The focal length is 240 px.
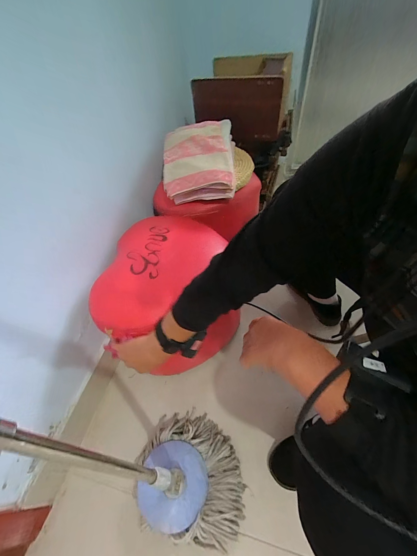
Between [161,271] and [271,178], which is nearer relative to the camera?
[161,271]

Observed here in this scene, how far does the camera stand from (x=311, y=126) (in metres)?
1.210

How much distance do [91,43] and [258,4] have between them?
0.593 m

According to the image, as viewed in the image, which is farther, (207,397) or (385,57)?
(385,57)

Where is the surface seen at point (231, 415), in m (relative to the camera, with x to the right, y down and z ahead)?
(0.066, 0.398, 0.683)

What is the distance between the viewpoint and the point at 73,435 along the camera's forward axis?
65.7 centimetres

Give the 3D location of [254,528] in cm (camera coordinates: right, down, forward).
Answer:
(10.2, 55.0, 51.8)

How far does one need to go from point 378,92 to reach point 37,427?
2.136m

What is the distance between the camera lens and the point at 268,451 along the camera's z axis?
0.603 meters

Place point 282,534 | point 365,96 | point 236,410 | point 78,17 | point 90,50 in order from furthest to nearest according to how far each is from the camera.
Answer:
point 365,96, point 236,410, point 282,534, point 90,50, point 78,17

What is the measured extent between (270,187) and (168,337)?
2.950ft

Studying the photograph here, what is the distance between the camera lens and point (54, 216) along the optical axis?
30.31 inches

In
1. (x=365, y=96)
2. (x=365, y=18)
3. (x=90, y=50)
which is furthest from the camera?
(x=365, y=96)

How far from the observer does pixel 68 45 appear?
27.4 cm

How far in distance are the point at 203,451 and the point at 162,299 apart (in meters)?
0.410

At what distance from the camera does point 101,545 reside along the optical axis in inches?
20.79

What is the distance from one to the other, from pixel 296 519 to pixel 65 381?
0.624 meters

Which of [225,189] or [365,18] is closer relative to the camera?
[225,189]

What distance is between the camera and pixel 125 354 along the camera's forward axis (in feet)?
1.623

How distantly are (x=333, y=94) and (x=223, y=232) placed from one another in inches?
39.93

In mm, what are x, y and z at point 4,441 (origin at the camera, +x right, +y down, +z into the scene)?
(-223, 179, 258)

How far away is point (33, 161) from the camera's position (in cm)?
58.0

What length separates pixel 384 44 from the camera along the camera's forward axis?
117.3 centimetres
